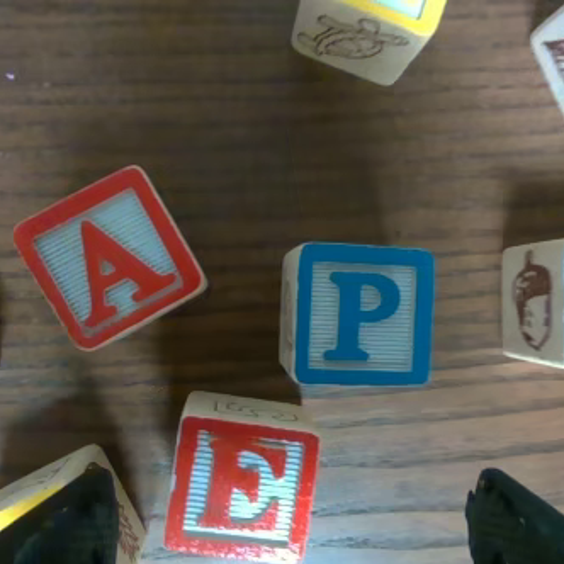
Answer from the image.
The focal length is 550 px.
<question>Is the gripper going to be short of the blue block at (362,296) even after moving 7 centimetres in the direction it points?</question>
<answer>No.</answer>
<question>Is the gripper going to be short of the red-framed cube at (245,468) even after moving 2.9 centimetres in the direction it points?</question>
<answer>No.</answer>
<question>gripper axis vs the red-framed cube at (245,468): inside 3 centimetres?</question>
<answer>Yes.</answer>
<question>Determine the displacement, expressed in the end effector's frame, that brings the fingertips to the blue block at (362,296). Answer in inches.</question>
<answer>0.6 inches to the right / 0.9 inches up / 1.4 inches forward.</answer>
